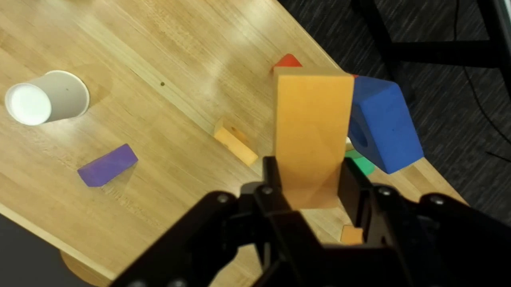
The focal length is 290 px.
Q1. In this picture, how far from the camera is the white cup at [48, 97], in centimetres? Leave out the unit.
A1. 39.6

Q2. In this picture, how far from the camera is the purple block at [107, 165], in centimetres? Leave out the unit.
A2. 49.2

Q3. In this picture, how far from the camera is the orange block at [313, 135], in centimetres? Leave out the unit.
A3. 15.9

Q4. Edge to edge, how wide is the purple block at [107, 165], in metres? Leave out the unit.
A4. 0.042

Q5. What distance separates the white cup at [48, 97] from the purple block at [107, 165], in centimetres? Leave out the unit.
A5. 14.2

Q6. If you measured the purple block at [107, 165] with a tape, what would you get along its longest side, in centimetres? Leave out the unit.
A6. 9.7

